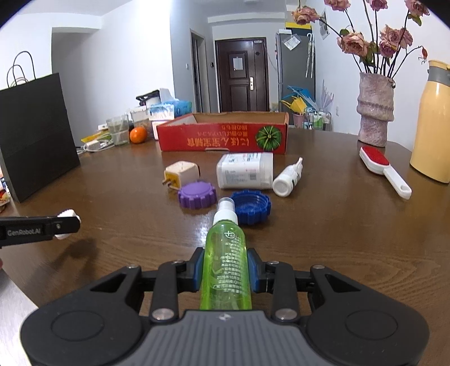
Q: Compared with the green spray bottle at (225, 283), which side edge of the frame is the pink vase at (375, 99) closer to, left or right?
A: right
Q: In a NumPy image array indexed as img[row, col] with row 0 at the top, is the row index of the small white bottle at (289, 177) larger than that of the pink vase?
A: yes
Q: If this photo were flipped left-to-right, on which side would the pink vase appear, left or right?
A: left
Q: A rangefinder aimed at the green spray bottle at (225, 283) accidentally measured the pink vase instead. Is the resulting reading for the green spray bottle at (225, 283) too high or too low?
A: too high
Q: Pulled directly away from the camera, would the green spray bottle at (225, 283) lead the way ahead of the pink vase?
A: no
